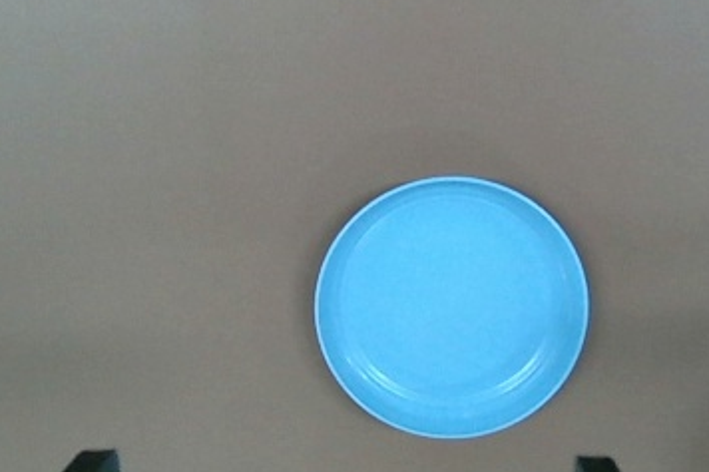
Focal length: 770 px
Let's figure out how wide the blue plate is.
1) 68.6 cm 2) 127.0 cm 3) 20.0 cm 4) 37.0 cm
3

